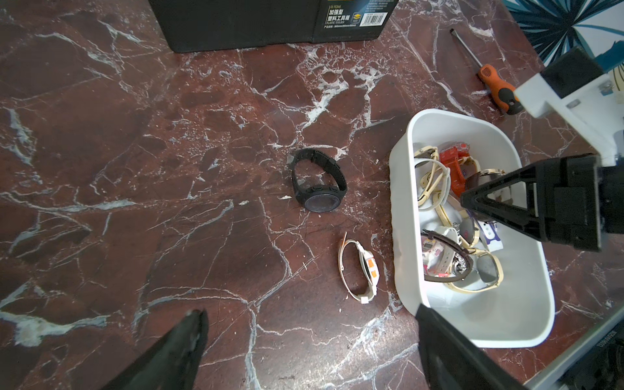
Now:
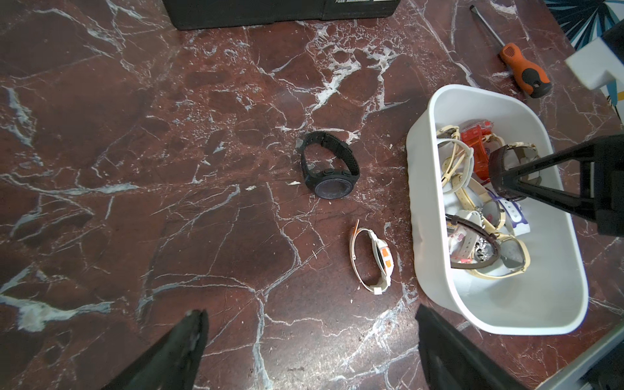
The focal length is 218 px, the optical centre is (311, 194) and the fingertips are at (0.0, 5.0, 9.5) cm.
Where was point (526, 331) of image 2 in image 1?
[498, 344]
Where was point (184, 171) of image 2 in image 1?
[180, 188]
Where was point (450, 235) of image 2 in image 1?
[428, 250]
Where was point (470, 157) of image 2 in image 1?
[447, 176]
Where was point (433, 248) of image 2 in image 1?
[410, 262]
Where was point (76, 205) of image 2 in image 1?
[74, 222]
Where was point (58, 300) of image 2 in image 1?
[55, 315]
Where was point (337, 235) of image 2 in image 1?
[326, 247]
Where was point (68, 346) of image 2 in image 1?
[64, 360]
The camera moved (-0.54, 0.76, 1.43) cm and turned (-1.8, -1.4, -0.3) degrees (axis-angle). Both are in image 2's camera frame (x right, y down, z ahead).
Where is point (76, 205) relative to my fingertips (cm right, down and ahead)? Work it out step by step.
In image 1: (74, 222)
Lens distortion: small
With the camera's turn undone = (74, 222) rotated by (1.8, 1.4, 0.3) degrees = (86, 213)
Disparity in x = 86 − 76 = 10 px
Pixels from centre = 86 − 311 = -225 px
Depth = (focal length × move right − pixels from centre × move ahead) ÷ disparity = (218 × (-0.54) − (-225) × 1.43) ÷ 10 = (-117.72 − (-321.75)) ÷ 10 = 204.03 ÷ 10 = 20.4 cm
Right of the camera = (x − centre x) × depth ÷ focal length = (76 − 311) × 20.4 ÷ 218 = -22.0 cm
Down from the camera = (y − centre y) × depth ÷ focal length = (205 − 194) × 20.4 ÷ 218 = 1.0 cm
From the fingertips = (right, down, depth) − fingertips = (-22.0, 1.0, 20.4) − (0.0, 5.0, 9.5) = (-22.0, -4.0, 10.9) cm
Would closing now pinch that exact spot? no
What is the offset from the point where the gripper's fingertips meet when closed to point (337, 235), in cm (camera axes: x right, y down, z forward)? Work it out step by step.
In image 1: (326, 247)
Lens distortion: small
With the camera's turn undone = (326, 247) rotated by (1.8, 1.4, 0.3) degrees = (331, 240)
Disparity in x = 331 − 337 = -6 px, too small to triangulate
Estimated depth ≈ 25.0 cm
Right of the camera ≈ 3.0 cm
Down from the camera ≈ 4.5 cm
From the fingertips = (right, down, depth) − fingertips = (3.0, 4.5, 25.0) − (0.0, 5.0, 9.5) = (3.0, -0.5, 15.5) cm
Would closing now pinch that exact spot? no
